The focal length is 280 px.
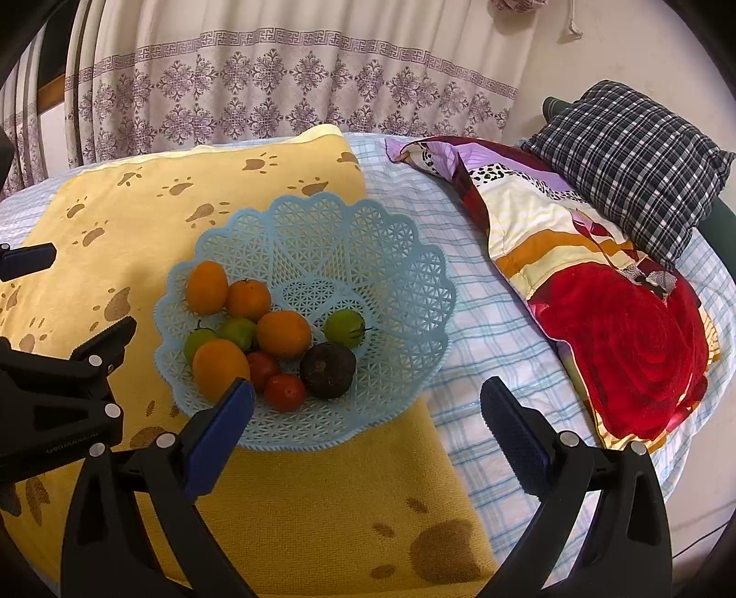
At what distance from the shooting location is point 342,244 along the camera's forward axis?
25.8 cm

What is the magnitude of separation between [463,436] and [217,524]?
17.0 cm

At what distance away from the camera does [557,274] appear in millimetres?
241

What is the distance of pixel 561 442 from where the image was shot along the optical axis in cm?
5.9

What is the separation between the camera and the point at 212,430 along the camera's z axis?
7.2cm

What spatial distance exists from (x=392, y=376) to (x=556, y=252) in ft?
0.770

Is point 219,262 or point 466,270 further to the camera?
point 466,270

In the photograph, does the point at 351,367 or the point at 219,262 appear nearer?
the point at 351,367

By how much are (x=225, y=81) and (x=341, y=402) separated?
903mm

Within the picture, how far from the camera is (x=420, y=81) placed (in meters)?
0.664

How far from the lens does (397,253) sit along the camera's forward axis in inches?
9.26

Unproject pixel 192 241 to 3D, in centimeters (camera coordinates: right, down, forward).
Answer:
(-19.2, -6.7, 26.9)

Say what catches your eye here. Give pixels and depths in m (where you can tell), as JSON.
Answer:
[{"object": "patchwork quilt", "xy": [621, 331]}, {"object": "pale blue openwork plastic basket", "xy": [414, 295], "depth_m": 0.215}, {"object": "blue checked sheet", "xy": [488, 331], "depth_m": 0.242}]

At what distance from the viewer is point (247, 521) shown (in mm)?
113

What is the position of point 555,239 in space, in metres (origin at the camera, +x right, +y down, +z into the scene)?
(0.222, -0.073, 0.271)

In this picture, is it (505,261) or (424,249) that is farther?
(505,261)

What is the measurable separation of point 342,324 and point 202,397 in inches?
4.22

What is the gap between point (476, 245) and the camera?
0.344 meters
